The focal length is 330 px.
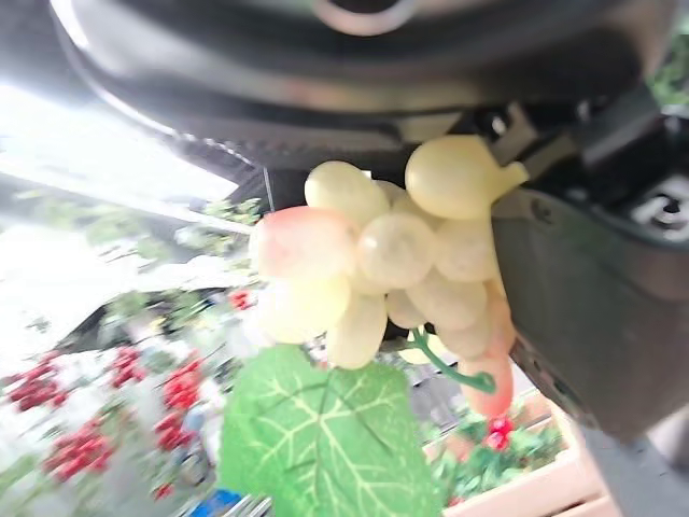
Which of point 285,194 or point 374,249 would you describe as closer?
point 374,249

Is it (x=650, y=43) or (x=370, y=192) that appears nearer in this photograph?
(x=650, y=43)

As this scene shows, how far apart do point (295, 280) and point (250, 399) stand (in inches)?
1.85

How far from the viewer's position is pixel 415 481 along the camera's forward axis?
0.096 m

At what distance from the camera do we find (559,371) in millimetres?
80

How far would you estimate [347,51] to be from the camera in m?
0.044

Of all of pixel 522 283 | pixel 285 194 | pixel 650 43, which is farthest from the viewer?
pixel 285 194

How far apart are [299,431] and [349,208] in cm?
7.0

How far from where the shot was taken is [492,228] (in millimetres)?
78

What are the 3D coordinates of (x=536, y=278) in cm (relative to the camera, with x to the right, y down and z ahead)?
(3.9, 0.2, 7.2)

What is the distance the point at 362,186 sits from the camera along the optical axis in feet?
0.293

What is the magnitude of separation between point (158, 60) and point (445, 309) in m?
0.079

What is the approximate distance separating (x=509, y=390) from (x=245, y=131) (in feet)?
0.342

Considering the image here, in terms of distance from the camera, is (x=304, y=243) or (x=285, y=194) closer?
(x=304, y=243)

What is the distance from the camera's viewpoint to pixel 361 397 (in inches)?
4.08

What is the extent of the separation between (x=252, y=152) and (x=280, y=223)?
0.74 inches

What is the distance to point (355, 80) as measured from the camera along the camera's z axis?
47 mm

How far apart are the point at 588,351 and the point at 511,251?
0.026 meters

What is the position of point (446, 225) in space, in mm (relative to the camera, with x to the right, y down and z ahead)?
(22, -11, 83)

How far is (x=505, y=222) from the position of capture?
73mm

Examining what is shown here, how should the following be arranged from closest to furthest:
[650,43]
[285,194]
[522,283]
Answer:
[650,43], [522,283], [285,194]

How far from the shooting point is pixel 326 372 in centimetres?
10.6

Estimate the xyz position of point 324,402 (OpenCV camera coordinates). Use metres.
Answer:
(-0.011, 0.042, 0.103)
